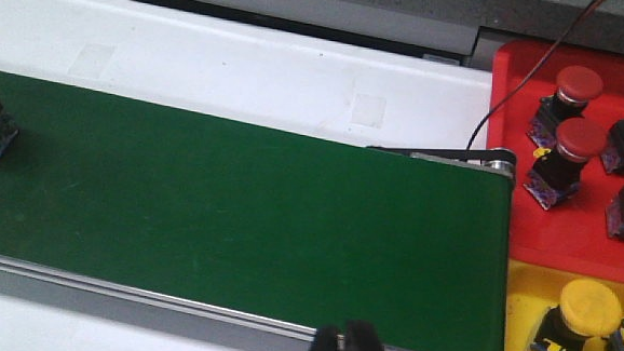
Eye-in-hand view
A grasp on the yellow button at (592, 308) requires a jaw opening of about 37 mm.
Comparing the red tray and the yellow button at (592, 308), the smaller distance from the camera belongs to the yellow button.
